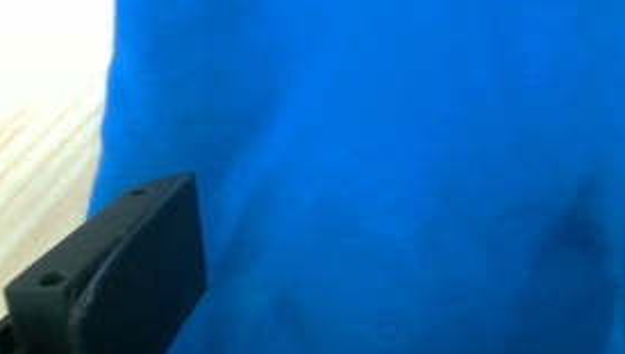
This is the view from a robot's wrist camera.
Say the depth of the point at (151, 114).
0.119 m.

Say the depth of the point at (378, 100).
0.112 m.

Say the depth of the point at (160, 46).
0.124 m.

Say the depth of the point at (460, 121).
0.106 m.

